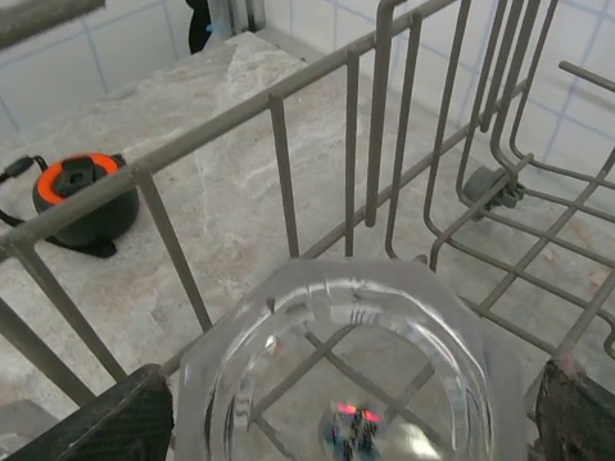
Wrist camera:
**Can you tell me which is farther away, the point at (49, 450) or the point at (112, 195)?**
The point at (112, 195) is further away.

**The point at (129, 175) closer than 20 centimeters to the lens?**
yes

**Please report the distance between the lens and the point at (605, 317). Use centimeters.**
Roughly 25.1 centimeters from the viewpoint.

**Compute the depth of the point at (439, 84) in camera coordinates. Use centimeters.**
39.4 centimeters or so.

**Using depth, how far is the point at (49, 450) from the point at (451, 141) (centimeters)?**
About 20.9 centimeters.

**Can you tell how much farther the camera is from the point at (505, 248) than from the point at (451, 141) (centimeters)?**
Just about 6.0 centimeters.

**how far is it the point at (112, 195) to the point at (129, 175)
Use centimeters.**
approx 0.6 centimeters

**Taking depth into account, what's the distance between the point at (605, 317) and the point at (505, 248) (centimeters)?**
I get 6.7 centimeters.

